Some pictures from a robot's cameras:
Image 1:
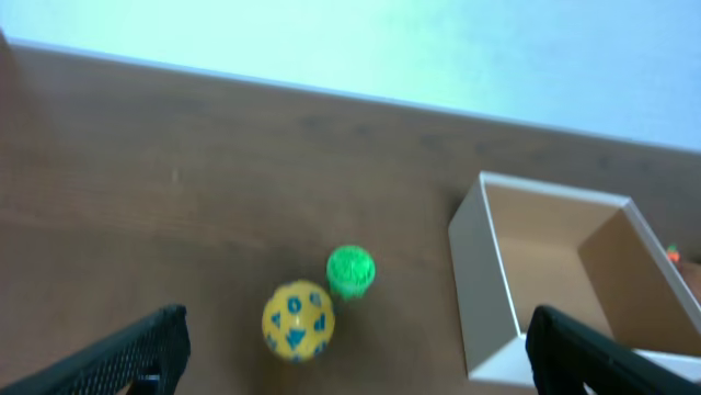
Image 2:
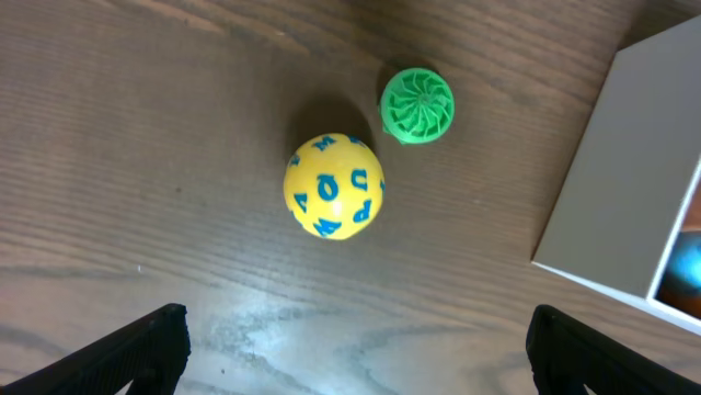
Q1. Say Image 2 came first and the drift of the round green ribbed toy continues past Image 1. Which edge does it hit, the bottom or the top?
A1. the bottom

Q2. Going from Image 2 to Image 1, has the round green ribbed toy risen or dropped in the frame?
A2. dropped

